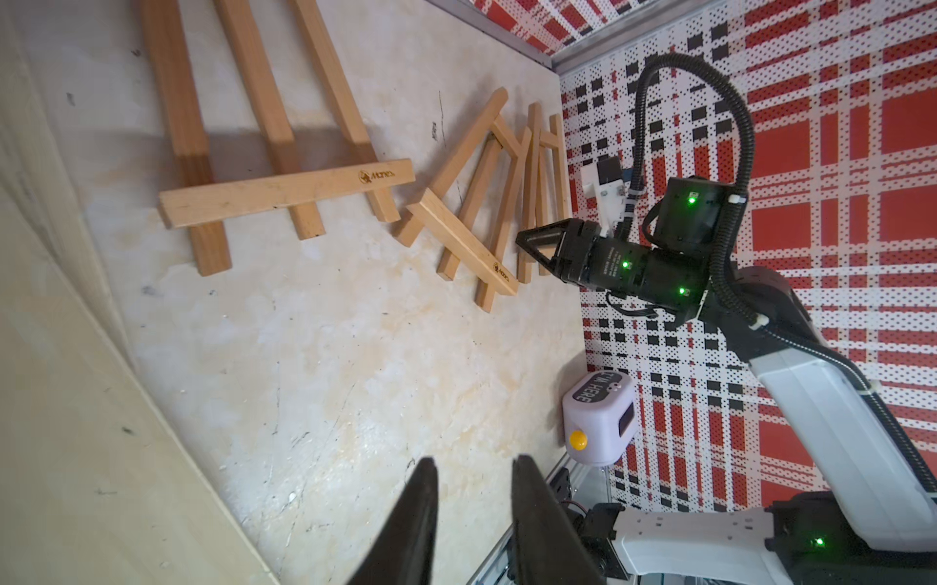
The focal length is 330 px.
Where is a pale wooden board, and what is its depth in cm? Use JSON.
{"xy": [190, 205], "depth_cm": 20.0}
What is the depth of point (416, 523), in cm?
6.9
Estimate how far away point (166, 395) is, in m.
0.225
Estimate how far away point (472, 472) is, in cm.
45.5
